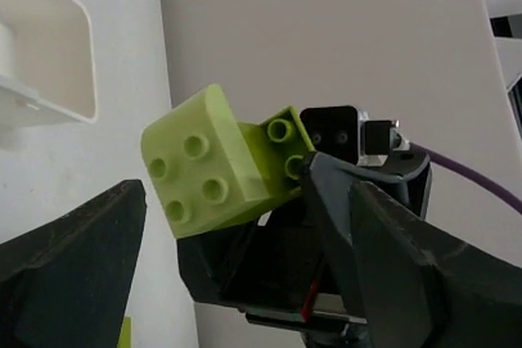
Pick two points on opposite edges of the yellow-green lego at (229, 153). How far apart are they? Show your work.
True size ~ 6.2 cm
Edge pixels: (154, 185), (301, 123)
Apparent size = sqrt((301 - 154)**2 + (185 - 123)**2) = 160 px
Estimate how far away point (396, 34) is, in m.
0.83
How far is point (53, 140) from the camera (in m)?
0.43
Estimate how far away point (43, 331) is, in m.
0.08
